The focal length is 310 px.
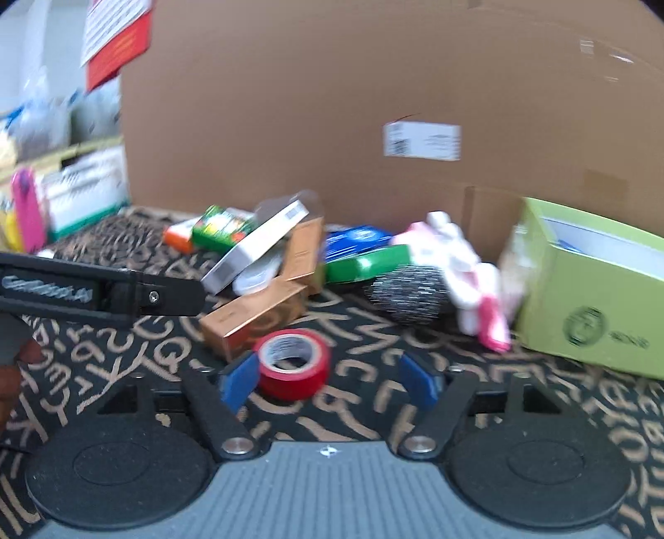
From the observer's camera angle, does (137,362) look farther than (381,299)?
No

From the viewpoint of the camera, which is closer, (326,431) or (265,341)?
(326,431)

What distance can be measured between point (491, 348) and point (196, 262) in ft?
1.046

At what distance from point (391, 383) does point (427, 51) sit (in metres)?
0.344

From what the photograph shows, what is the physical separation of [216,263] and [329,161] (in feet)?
0.631

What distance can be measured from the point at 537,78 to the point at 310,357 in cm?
36.7

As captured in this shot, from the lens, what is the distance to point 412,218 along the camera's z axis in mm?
374

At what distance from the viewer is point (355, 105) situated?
335 mm

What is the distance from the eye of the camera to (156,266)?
330 millimetres

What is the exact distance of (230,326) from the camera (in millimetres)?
198

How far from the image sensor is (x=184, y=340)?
21.8cm

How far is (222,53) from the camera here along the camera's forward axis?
0.354 m

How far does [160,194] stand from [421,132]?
49.8 cm

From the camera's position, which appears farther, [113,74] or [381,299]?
[113,74]

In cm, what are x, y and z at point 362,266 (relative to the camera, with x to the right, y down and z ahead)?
(2.3, -1.3, 26.0)

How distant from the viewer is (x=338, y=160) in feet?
1.239

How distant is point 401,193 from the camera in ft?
1.199

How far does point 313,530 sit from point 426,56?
15.48 inches

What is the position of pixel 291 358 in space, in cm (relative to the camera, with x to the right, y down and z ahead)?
(-2.8, 5.0, 19.9)

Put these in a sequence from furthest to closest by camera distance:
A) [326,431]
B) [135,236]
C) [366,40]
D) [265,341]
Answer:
[135,236]
[366,40]
[265,341]
[326,431]

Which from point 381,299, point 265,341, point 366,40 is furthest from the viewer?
point 366,40

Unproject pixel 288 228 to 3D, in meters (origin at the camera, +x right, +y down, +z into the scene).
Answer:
(-0.045, -0.052, 0.292)

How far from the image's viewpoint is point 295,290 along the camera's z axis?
0.241 meters
